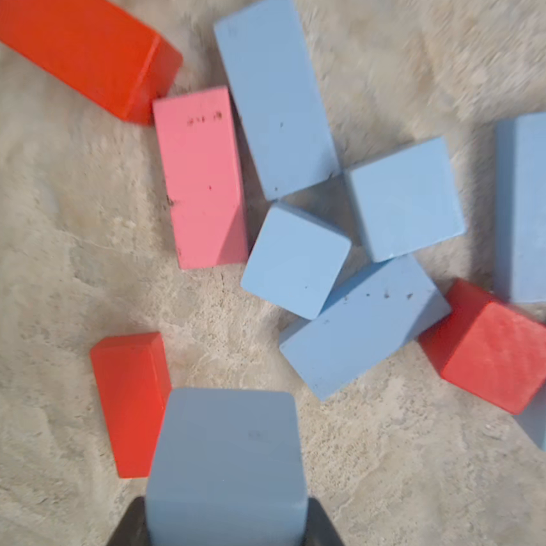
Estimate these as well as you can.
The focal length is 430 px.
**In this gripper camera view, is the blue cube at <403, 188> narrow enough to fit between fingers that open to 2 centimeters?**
no

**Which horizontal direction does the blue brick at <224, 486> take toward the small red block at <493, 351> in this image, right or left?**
right

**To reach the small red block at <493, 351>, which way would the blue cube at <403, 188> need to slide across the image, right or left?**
right

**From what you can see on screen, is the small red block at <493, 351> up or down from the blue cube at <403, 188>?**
down

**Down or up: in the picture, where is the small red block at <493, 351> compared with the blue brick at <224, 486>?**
up

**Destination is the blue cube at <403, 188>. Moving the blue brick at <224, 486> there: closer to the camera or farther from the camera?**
farther

